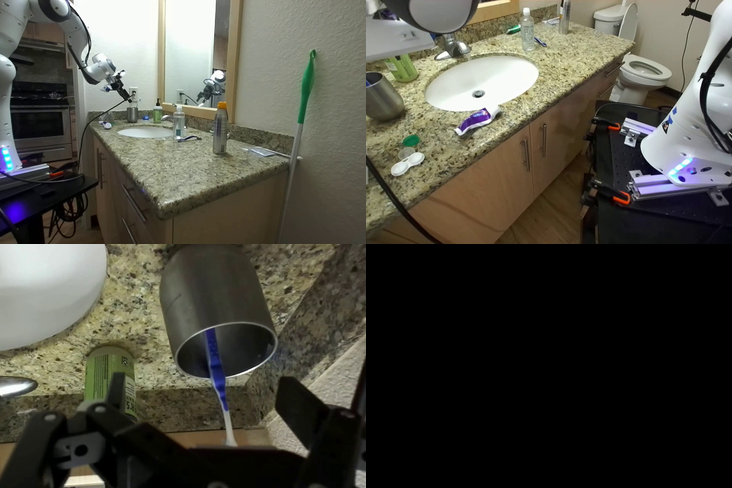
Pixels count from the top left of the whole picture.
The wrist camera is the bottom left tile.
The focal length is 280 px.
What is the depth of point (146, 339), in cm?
39.4
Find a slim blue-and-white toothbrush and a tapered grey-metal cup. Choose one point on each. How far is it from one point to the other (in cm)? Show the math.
Slim blue-and-white toothbrush: at (217, 366), depth ~ 24.7 cm
Tapered grey-metal cup: at (209, 286), depth ~ 22.7 cm
Gap across the image ~ 6.7 cm
Depth gap = 24.7 - 22.7 = 2.0 cm
Straight-line distance = sqrt(gap across the image**2 + depth gap**2) = sqrt(6.7**2 + 2.0**2) = 7.0 cm
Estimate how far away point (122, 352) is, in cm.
39.3
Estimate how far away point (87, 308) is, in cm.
33.9
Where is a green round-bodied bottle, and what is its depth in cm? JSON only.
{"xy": [99, 373], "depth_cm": 36.3}
